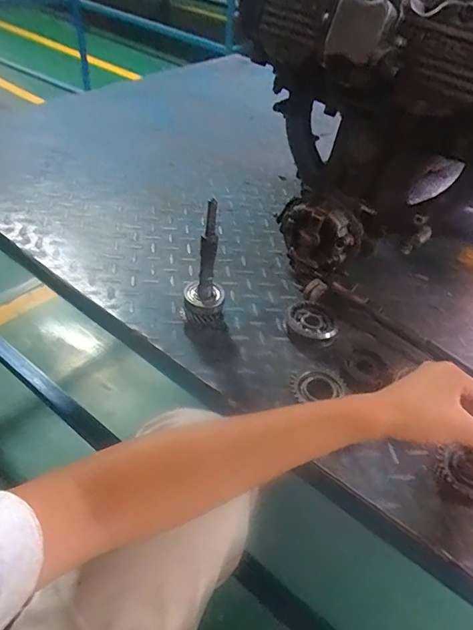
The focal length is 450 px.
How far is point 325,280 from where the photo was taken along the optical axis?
0.660 metres

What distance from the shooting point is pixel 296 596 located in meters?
0.718

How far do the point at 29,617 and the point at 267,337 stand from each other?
1.252 ft

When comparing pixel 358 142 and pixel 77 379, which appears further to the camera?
pixel 77 379

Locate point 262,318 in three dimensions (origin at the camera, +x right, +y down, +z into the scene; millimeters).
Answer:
(37, 5, 627)

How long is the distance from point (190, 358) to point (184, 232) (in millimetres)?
280

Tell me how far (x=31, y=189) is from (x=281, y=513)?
0.731 meters

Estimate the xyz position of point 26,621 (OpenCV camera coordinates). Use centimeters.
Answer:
(-16.9, 24.7, 36.4)

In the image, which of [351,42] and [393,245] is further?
[393,245]

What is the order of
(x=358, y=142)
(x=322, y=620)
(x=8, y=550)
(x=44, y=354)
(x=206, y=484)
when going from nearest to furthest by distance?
(x=8, y=550), (x=206, y=484), (x=358, y=142), (x=322, y=620), (x=44, y=354)

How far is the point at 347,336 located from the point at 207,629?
713 mm

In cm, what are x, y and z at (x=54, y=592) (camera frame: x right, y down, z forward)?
(-14.8, 22.6, 36.8)

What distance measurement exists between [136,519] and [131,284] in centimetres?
38.8

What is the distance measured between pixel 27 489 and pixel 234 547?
195mm

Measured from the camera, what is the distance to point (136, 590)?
0.347 meters

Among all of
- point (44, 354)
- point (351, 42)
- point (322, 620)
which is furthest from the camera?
point (44, 354)

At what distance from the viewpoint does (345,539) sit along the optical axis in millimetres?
730

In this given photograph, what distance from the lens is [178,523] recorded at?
34.9 centimetres

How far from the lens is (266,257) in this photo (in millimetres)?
734

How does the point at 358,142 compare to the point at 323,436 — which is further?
the point at 358,142

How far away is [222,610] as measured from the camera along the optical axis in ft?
3.047

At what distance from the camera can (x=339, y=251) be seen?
618mm

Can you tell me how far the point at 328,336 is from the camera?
0.593 metres
